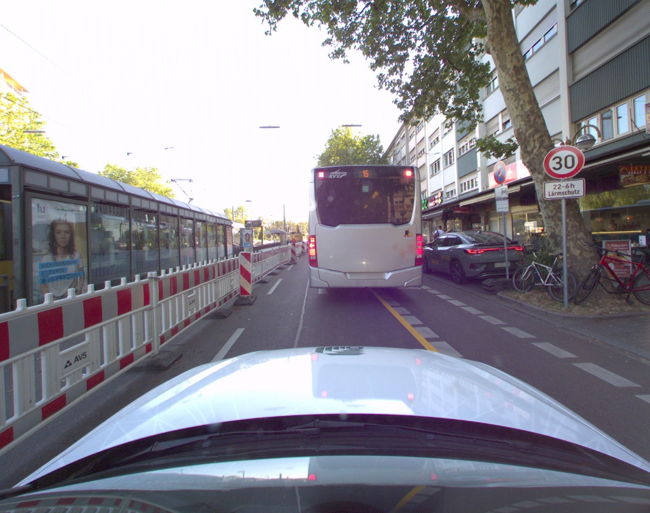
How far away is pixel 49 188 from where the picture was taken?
5.15 metres

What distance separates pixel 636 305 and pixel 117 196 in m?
10.8

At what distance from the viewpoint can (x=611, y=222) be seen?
1508 cm

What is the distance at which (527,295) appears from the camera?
6.38 meters

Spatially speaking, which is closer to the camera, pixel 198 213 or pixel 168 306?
pixel 168 306

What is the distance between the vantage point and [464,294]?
753cm

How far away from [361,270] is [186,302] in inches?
134

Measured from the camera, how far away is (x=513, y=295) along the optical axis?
649 cm

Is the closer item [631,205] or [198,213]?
[198,213]

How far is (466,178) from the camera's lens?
2094cm

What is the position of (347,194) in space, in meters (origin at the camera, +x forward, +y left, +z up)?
(6.31, -0.50, 1.35)

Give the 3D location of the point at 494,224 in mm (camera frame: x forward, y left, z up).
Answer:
(18246, -10807, 2018)

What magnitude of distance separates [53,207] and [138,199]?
2.61m

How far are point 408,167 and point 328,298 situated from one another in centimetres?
332

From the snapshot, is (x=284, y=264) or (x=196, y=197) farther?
(x=196, y=197)

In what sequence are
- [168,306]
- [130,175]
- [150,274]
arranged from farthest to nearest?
1. [130,175]
2. [168,306]
3. [150,274]

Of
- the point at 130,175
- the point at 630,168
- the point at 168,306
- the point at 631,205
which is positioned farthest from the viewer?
the point at 130,175

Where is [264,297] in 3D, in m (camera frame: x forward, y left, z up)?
(7.57, 1.50, -1.00)

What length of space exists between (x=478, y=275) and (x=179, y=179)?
1773 cm

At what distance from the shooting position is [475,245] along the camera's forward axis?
8.24 meters

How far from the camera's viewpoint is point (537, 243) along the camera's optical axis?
21.2ft

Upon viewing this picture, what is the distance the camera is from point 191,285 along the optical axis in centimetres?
484

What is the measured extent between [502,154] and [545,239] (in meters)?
2.32
